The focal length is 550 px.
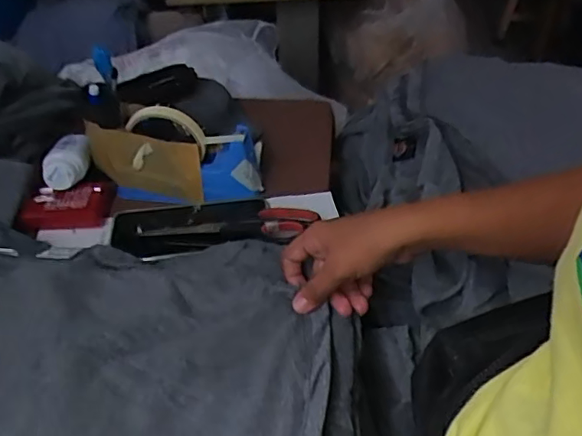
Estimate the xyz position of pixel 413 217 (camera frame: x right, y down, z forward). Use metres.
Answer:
(0.093, 0.000, 0.418)

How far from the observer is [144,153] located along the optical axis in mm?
583

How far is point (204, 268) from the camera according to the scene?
490mm

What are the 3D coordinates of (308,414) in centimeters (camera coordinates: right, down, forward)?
(1.2, 14.0, 39.4)

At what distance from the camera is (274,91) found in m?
0.92

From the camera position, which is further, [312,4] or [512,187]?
[312,4]

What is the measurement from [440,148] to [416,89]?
0.16 m

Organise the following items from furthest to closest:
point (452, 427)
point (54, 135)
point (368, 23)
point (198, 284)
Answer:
point (368, 23) → point (54, 135) → point (198, 284) → point (452, 427)

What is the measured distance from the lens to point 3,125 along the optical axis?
2.141ft

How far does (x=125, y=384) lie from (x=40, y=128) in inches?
16.00

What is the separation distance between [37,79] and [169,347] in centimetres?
45.5

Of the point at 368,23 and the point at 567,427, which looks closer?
the point at 567,427

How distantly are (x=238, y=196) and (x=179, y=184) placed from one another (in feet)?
0.22

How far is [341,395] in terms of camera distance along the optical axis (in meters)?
0.42

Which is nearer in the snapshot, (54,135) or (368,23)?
(54,135)

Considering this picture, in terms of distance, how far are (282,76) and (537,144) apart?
426mm

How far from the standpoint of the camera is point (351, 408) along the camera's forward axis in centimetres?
41.9

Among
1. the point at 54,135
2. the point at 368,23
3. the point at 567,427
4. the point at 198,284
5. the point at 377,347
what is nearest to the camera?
the point at 567,427

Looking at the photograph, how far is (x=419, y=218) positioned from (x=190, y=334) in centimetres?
20.2

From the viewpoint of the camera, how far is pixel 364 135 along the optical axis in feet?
2.46

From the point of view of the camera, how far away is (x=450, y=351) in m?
0.36

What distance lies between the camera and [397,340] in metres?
0.53

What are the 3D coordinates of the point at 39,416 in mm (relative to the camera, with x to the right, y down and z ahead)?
(-172, 136, 376)
